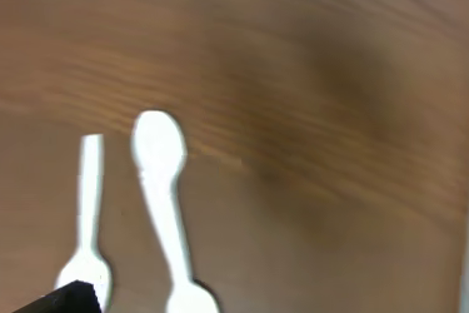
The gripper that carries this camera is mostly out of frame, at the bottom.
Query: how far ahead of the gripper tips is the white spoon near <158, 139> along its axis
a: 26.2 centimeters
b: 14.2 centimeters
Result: a
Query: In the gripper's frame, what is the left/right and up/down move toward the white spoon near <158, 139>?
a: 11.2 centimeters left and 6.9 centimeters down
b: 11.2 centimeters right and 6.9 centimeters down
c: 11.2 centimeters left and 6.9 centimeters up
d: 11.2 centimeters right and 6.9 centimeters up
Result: a
